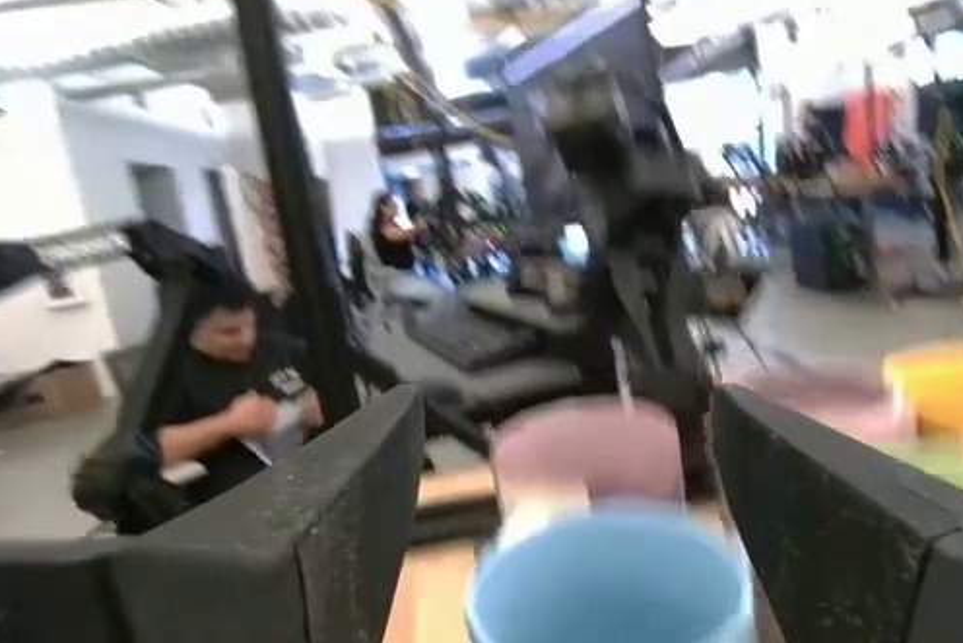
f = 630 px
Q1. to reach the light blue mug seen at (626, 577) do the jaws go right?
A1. Yes.

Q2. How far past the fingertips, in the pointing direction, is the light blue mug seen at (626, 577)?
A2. 0.080 meters.

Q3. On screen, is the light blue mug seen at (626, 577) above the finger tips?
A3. No.

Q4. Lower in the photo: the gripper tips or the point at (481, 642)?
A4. The point at (481, 642).

